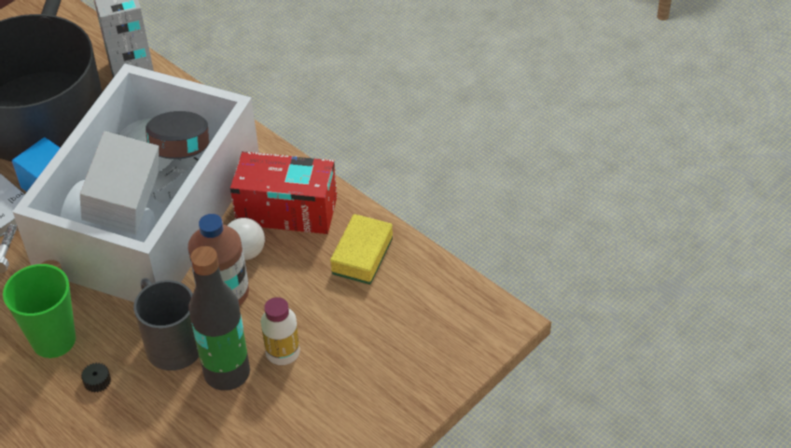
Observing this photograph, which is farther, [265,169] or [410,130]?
[410,130]

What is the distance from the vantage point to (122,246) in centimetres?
177.5

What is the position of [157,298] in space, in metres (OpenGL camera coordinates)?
(-0.305, -0.095, -1.788)

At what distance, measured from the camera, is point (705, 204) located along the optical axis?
9.472 ft

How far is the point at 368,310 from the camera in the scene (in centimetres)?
184.7

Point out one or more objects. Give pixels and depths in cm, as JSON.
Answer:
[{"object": "bottle", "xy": [280, 332], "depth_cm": 174.3}, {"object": "bolt", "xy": [6, 247], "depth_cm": 190.9}]

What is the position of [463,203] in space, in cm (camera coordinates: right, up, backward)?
(14.0, 4.4, -290.7)

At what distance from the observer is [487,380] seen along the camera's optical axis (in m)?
1.770

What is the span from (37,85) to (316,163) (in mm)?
509

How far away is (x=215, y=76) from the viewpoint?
317.6cm

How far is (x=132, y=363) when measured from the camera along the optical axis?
5.907 feet

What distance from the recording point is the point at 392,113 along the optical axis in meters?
3.084

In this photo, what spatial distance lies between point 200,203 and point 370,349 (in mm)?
306

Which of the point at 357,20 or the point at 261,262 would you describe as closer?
the point at 261,262

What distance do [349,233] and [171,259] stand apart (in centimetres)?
24.1

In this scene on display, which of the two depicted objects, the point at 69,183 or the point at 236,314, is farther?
the point at 69,183

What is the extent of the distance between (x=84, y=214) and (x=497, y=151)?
1.337 meters

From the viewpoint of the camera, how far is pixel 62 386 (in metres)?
1.779
